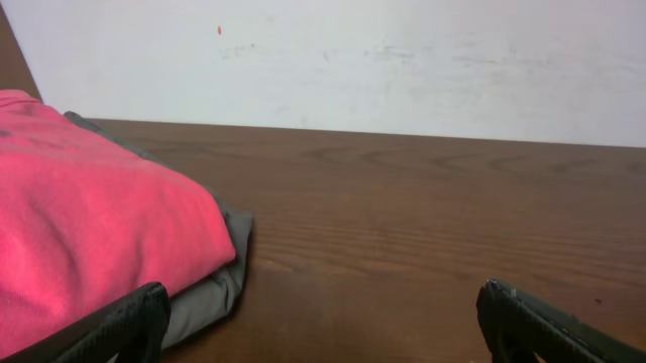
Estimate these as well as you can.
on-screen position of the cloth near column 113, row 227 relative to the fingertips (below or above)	above
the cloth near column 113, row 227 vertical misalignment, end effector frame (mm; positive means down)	36
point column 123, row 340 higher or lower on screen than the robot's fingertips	lower
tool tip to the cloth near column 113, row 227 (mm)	156
